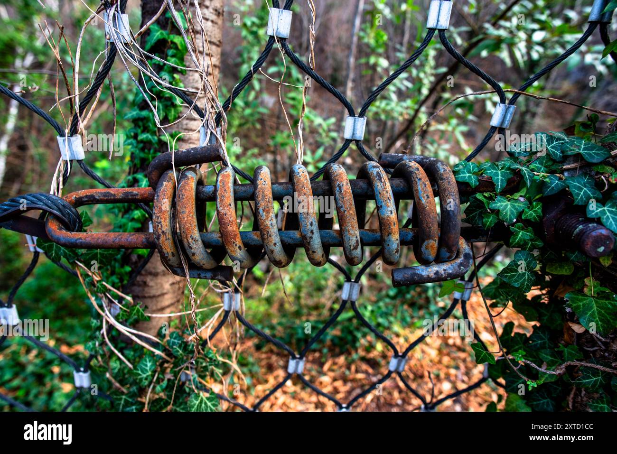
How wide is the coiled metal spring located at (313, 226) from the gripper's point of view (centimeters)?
10.2 cm.

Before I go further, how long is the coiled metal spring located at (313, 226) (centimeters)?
31.0 cm.

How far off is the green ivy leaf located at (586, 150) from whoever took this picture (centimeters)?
45.6 cm.

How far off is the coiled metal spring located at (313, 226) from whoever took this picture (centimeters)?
40.3 cm.

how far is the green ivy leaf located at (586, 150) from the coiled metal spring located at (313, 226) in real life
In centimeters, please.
32.7 cm.

